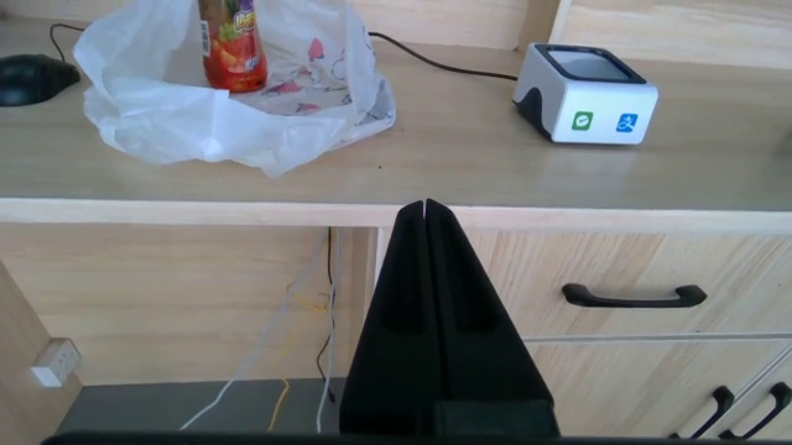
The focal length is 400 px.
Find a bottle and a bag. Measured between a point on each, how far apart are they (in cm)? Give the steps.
Bottle: pixel (235, 62), depth ≈ 40.4 cm
Bag: pixel (188, 130), depth ≈ 22.9 cm
Offset across the image ≈ 12.0 cm
Depth offset = 40.4 - 22.9 = 17.5 cm
Distance = √(offset across the image² + depth offset²) = √(12.0² + 17.5²) = 21.2 cm
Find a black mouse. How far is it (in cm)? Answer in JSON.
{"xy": [37, 76], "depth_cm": 36.7}
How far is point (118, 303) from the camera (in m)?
0.95
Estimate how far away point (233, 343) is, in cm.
106.8
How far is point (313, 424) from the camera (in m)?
1.07
